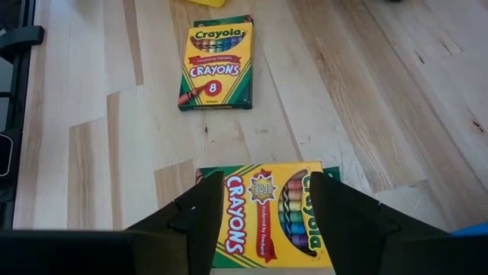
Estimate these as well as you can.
In the wrist view, how should the gripper be shifted to sit in line with the crayon box seen at x=216, y=88?

Translate 3.8 centimeters left and 1.6 centimeters up.

Along the approach direction, how far is the crayon box seen at x=216, y=88 past the fingertips?

Roughly 14.6 centimeters ahead of the tips.

